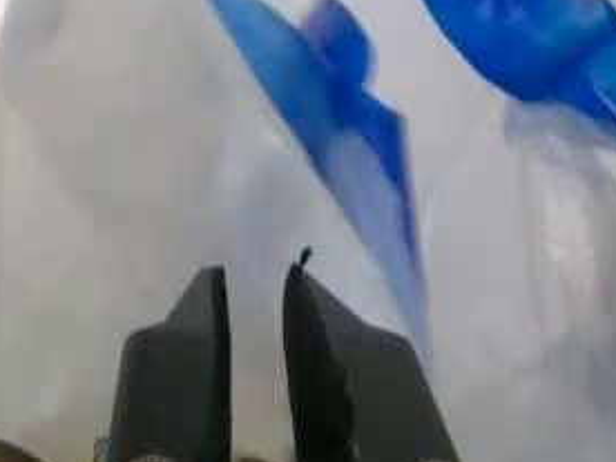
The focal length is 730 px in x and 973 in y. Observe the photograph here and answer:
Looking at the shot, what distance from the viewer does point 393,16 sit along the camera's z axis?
0.381m

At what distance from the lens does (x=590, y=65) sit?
0.243 meters

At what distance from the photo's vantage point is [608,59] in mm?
243

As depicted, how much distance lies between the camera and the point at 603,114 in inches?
9.61

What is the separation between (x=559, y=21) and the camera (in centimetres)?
24.5

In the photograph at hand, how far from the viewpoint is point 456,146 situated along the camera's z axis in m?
0.436

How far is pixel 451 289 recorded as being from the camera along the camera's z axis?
45.0cm
